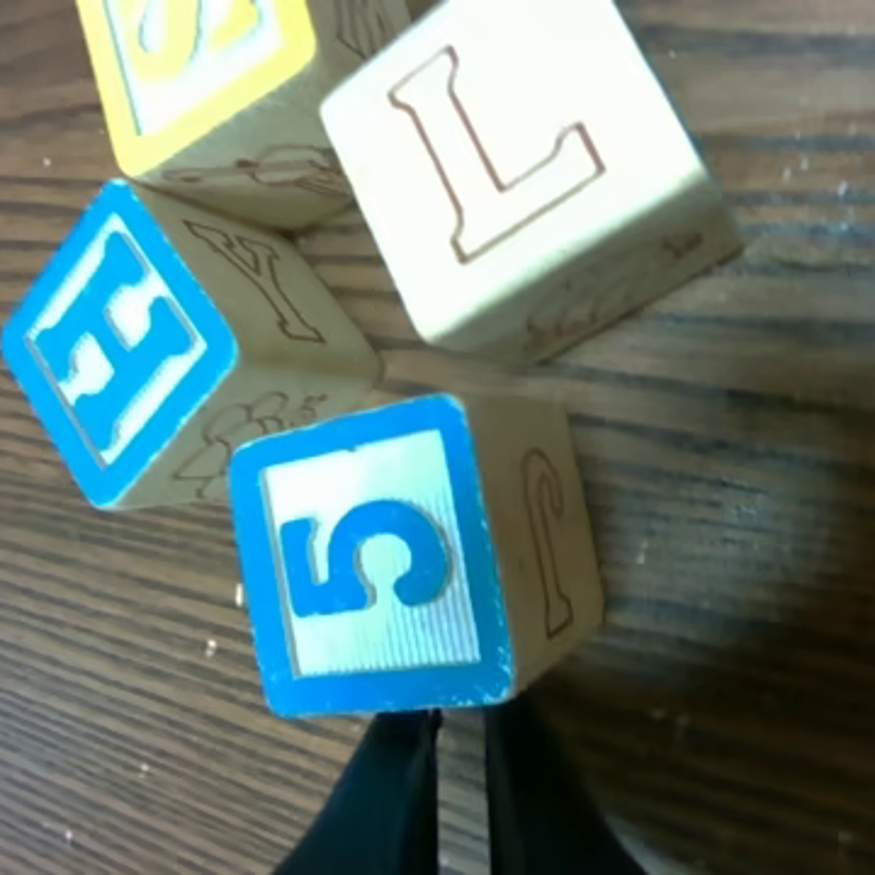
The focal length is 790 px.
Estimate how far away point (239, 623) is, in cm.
12.6
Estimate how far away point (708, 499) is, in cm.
9.6
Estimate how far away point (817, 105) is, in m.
0.090
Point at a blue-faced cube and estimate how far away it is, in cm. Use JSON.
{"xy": [183, 341], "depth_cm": 9.0}
